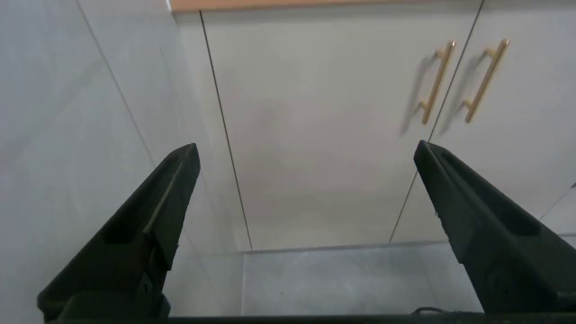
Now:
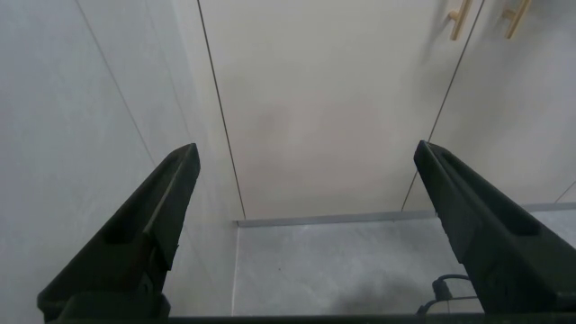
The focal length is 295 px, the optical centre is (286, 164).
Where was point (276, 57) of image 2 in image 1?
[280, 135]
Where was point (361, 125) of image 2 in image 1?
[351, 180]
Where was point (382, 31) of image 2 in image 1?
[367, 115]
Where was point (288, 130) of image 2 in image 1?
[290, 184]
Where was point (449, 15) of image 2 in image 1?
[420, 104]
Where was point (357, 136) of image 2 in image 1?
[349, 188]
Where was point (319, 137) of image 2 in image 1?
[316, 189]
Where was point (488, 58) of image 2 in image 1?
[456, 131]
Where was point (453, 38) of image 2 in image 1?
[423, 122]
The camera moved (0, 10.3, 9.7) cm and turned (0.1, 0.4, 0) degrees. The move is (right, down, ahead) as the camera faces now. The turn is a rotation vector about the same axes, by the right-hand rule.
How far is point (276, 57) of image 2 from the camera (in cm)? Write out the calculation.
Match in image 1: (280, 135)
Lens distortion: small
Without the rotation = (280, 135) rotated by (-0.1, -0.4, 0) degrees = (278, 136)
Parallax in y = 136 − 57 = 79 px
Pixels from centre = 136 − 164 = -28 px
Depth = (focal length × move down − pixels from centre × move ahead) ÷ parallax = (295 × 10.3 − (-28) × 9.7) ÷ 79 = (3038.5 − (-271.6)) ÷ 79 = 3310.1 ÷ 79 = 41.9 cm
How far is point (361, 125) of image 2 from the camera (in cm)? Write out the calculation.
Match in image 1: (351, 180)
Lens distortion: small
Without the rotation = (351, 180) rotated by (-0.1, -0.4, 0) degrees = (349, 180)
Parallax in y = 180 − 125 = 55 px
Pixels from centre = 180 − 164 = 16 px
Depth = (focal length × move down − pixels from centre × move ahead) ÷ parallax = (295 × 10.3 − 16 × 9.7) ÷ 55 = (3038.5 − 155.2) ÷ 55 = 2883.3 ÷ 55 = 52.4 cm
